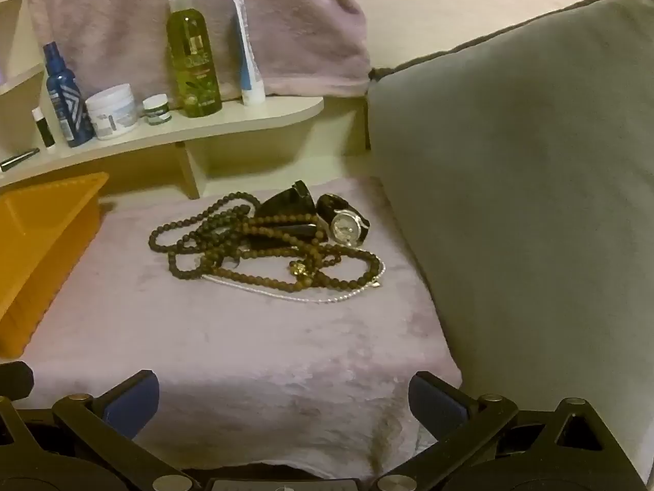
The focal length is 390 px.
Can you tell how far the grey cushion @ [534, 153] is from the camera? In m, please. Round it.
0.20 m
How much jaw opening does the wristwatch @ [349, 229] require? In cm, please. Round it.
4 cm
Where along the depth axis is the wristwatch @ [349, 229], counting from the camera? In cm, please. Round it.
37 cm
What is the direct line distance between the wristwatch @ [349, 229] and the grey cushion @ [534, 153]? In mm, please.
196 mm
